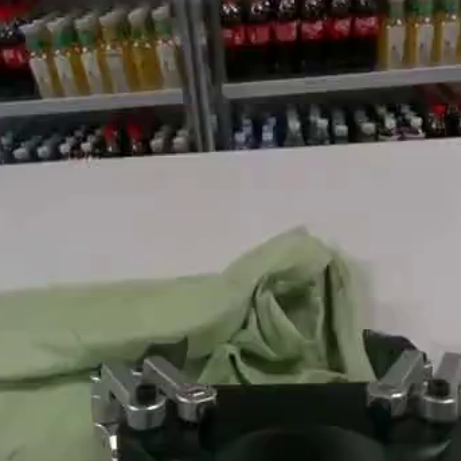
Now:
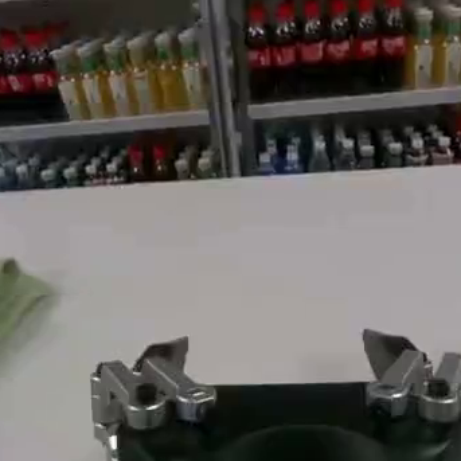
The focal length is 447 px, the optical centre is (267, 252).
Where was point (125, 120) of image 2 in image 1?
[99, 98]
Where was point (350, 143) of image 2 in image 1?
[324, 123]
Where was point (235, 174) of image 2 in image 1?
[212, 150]
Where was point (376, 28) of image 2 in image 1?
[350, 8]
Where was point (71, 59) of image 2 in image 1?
[42, 35]
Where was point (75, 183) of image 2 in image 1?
[49, 159]
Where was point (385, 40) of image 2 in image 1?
[358, 20]
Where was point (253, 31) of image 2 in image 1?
[227, 9]
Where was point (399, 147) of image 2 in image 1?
[372, 127]
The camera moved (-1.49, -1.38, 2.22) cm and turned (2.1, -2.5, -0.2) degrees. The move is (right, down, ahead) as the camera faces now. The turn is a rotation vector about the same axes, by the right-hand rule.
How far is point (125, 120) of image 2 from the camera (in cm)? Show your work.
Same point in image 1: (99, 98)
Lens distortion: small
Corrected for the turn = (99, 98) rotated by (-2.1, 2.5, 0.2) degrees = (123, 118)
Parallax in x = 123 - 125 = -2 px, too small to triangulate
Depth by eye: about 127.4 cm
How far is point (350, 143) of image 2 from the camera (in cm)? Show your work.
Same point in image 1: (324, 123)
Lens distortion: small
Corrected for the turn = (324, 123) rotated by (-2.1, 2.5, 0.2) degrees = (344, 140)
Parallax in x = 344 - 350 = -6 px, too small to triangulate
Depth by eye: about 129.1 cm
